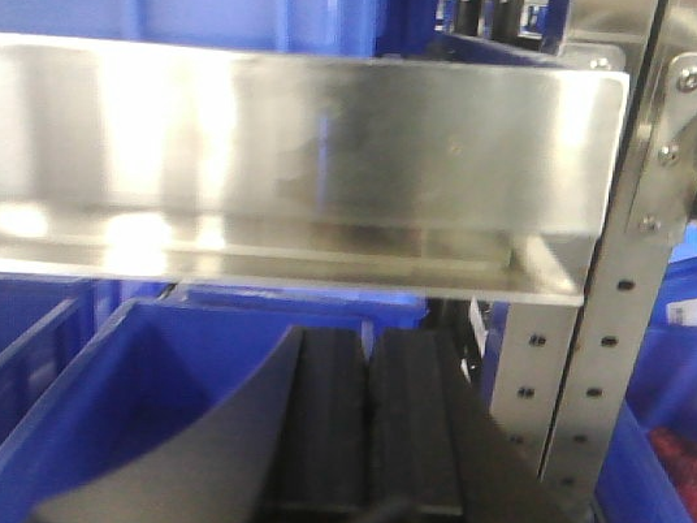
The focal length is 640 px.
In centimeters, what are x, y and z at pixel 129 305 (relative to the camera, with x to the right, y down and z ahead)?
(-29.9, 5.9, 88.5)

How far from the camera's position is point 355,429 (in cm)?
9.1

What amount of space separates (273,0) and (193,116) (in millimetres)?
59

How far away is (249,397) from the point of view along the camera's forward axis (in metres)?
0.092

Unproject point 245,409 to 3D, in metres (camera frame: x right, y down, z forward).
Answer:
(-0.014, 0.020, 0.089)

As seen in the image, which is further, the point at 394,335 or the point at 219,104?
the point at 219,104

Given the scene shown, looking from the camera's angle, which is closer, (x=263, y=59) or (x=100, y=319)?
(x=263, y=59)

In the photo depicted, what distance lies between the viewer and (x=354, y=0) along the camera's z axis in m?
0.275

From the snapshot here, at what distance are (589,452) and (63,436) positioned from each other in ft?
1.775

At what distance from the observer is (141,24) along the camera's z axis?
0.861 ft

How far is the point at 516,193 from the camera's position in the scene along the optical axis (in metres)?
0.281

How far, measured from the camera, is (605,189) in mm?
285

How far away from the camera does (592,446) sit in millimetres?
535

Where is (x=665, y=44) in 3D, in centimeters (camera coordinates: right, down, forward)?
(18.4, -12.6, 37.0)

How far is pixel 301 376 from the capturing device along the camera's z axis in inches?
4.05

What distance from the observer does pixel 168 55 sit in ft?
0.765

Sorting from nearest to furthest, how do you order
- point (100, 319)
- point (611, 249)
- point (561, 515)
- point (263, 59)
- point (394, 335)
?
point (561, 515) < point (394, 335) < point (263, 59) < point (611, 249) < point (100, 319)

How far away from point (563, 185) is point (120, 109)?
0.624 feet

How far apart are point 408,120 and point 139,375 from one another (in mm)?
743

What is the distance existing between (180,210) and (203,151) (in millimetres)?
26

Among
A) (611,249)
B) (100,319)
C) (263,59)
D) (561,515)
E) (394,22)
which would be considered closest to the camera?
(561,515)

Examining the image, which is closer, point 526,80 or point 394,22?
point 526,80
